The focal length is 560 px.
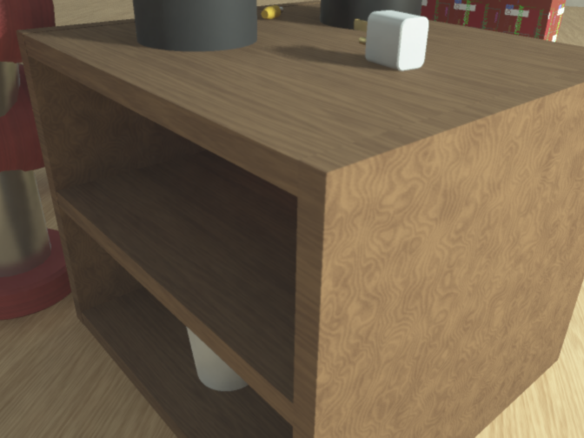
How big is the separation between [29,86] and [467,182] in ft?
1.16

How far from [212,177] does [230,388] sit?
0.612 feet

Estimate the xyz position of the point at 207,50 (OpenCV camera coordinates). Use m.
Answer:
(-0.057, -0.114, 0.381)

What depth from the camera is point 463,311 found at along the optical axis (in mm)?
333

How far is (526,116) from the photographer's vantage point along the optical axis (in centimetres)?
29.2

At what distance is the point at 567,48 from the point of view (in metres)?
0.41

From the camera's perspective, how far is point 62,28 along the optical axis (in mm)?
443

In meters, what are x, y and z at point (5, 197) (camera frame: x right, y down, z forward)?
(-0.270, -0.020, 0.531)

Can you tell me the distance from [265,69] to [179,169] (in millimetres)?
212

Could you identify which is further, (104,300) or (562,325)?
(104,300)

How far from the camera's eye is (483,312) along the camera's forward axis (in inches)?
13.94

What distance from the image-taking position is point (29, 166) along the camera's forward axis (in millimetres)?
540

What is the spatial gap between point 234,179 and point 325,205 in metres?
0.31

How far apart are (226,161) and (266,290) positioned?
0.22 m

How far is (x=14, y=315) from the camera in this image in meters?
0.56

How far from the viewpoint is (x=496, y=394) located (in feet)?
1.43

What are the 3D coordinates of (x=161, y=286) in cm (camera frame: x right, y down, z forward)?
(-8.5, 4.4, 36.5)

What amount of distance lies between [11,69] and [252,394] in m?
0.34

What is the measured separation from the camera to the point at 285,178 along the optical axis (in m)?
0.23
